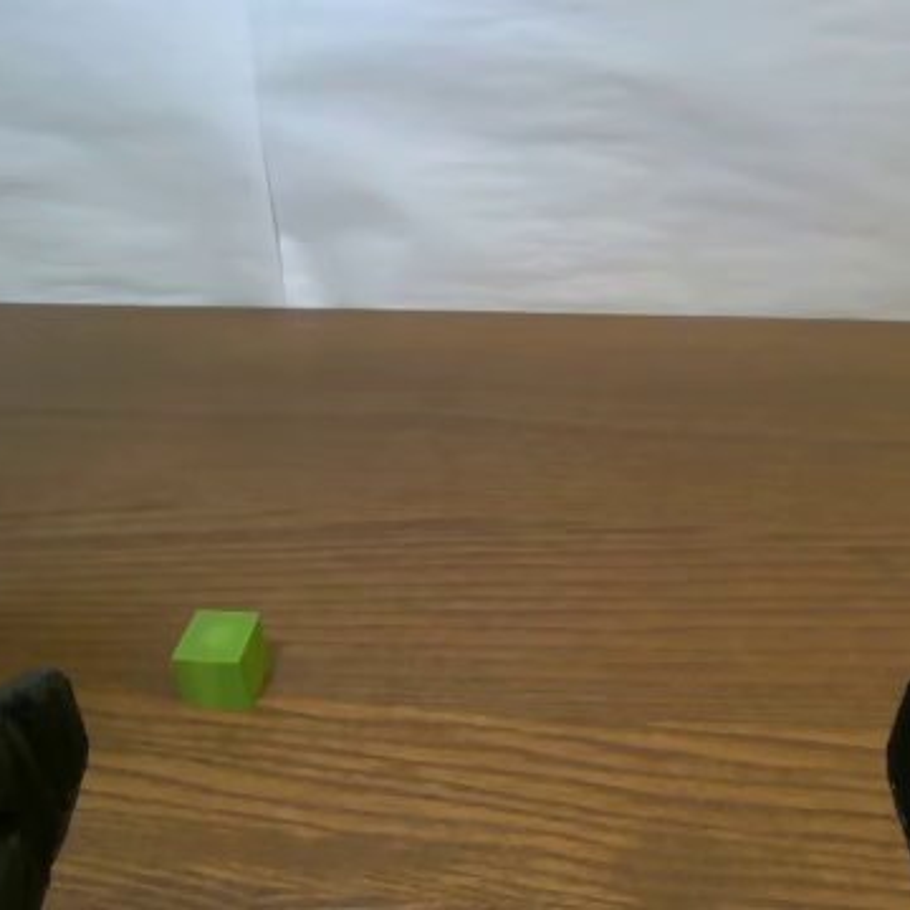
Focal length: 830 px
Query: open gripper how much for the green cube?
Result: about 3.6 cm
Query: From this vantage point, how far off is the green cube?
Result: about 30.5 cm
